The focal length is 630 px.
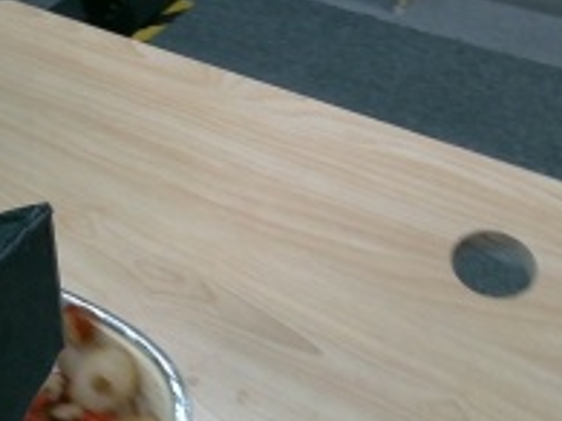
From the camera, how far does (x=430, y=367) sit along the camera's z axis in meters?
0.340

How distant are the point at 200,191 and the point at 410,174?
146mm

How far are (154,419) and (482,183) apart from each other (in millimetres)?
291

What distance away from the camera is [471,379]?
335 millimetres

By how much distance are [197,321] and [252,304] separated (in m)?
0.034

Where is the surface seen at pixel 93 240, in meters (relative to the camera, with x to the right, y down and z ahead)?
(-0.124, 0.020, 0.413)

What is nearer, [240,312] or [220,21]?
[240,312]

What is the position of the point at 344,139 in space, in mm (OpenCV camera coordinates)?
(46, -52, 459)

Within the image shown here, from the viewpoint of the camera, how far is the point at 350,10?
1631 mm

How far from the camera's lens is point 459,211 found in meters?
0.408

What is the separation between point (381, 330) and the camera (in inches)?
14.08

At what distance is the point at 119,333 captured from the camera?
0.219 m

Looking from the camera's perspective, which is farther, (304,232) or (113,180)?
(113,180)

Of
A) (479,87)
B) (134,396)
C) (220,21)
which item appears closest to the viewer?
(134,396)

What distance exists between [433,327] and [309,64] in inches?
47.64

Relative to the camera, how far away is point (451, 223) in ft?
1.321

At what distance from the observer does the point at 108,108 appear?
503 millimetres

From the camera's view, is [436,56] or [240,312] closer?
[240,312]

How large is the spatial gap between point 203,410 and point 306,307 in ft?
0.274

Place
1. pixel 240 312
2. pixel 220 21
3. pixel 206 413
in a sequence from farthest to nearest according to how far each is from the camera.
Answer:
pixel 220 21
pixel 240 312
pixel 206 413

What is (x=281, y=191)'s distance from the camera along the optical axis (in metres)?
0.430

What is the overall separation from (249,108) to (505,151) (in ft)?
3.003

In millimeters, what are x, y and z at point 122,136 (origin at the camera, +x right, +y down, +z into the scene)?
(-122, -57, 478)
